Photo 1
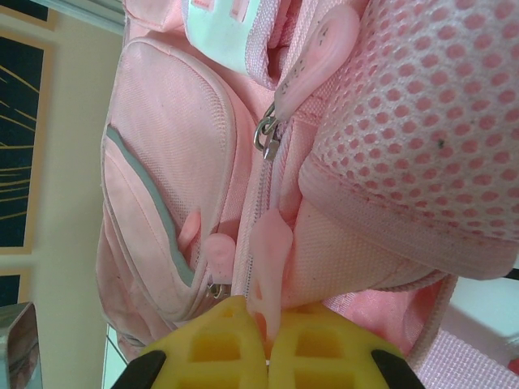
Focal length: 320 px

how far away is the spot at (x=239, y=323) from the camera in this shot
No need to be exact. The scene depth at the spot at (x=239, y=323) is 74 mm.
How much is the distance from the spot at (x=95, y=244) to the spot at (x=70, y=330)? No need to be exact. Measured in 3D, the distance from the spot at (x=95, y=244) to the spot at (x=70, y=330) is 142 mm.
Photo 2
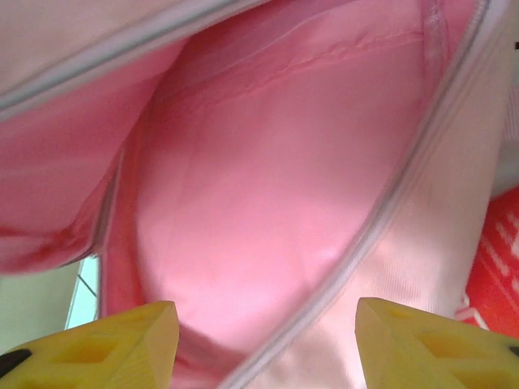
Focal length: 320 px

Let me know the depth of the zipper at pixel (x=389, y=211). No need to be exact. The zipper at pixel (x=389, y=211) lies at roughly 143 mm from the camera.
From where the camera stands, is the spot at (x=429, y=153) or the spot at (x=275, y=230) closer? Of the spot at (x=429, y=153) and the spot at (x=275, y=230), the one in front from the camera's view is the spot at (x=429, y=153).
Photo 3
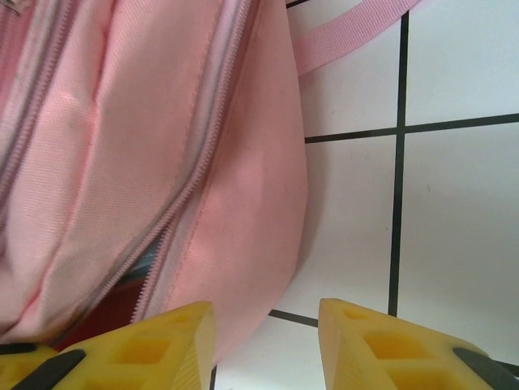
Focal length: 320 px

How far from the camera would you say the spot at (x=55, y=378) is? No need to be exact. From the viewpoint of this photo, the spot at (x=55, y=378) is 55 mm away.
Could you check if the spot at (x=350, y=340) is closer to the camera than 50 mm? No.
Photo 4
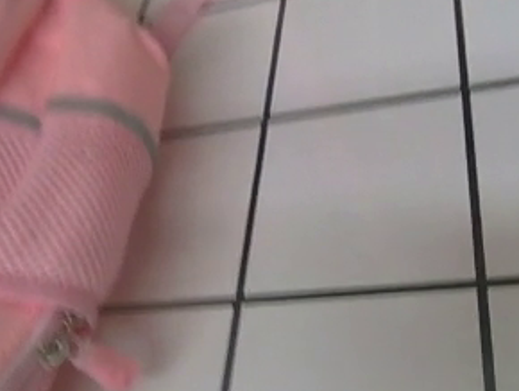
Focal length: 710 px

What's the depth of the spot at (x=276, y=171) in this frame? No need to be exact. The distance from the camera to the spot at (x=276, y=171) comes out to 336 mm.
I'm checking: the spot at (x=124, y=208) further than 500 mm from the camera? No.
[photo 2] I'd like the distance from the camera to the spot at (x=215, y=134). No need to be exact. The image puts the spot at (x=215, y=134) at a depth of 238 mm.
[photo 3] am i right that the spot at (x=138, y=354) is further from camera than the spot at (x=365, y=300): No.
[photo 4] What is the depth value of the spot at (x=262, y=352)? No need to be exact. The distance from the camera to the spot at (x=262, y=352) comes out to 284 mm.
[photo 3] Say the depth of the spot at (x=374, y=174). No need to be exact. From where the picture was taken, the spot at (x=374, y=174) is about 163 mm away.
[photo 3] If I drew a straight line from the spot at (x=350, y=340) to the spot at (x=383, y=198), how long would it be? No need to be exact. A string stretched from the spot at (x=350, y=340) to the spot at (x=383, y=198) would measure 106 mm.
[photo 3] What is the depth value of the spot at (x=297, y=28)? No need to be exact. Along the camera's viewing axis, the spot at (x=297, y=28) is 210 mm out.
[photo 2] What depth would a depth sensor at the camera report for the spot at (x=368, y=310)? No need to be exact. Relative to the camera, the spot at (x=368, y=310) sits at a depth of 82 mm.
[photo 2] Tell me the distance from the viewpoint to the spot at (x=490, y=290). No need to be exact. The scene depth at the spot at (x=490, y=290) is 143 mm.
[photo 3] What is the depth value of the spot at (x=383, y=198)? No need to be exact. The range from the camera to the spot at (x=383, y=198) is 158 mm.
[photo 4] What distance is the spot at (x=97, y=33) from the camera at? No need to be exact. Relative to the camera, the spot at (x=97, y=33) sits at a depth of 325 mm.
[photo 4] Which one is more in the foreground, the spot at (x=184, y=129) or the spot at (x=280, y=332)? Of the spot at (x=184, y=129) and the spot at (x=280, y=332), nearest the camera position is the spot at (x=280, y=332).
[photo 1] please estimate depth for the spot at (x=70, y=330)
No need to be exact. The spot at (x=70, y=330) appears at a camera distance of 513 mm.
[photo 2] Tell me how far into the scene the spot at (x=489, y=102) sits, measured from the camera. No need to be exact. Seen from the camera, the spot at (x=489, y=102) lies at a depth of 135 mm.
